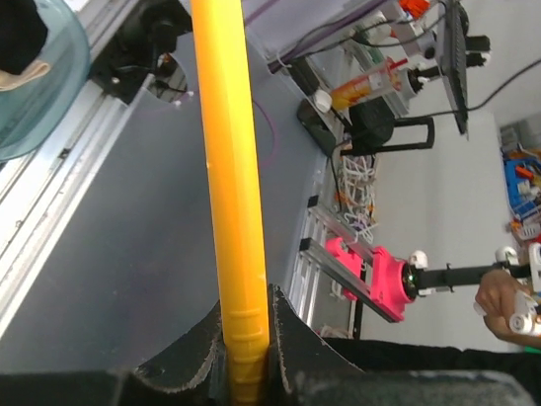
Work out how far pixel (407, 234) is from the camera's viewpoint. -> 252.7 cm
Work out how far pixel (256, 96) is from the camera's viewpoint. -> 82.0 cm
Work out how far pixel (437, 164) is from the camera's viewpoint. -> 265.7 cm
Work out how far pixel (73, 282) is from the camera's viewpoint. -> 45.7 cm
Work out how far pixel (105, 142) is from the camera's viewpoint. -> 53.3 cm
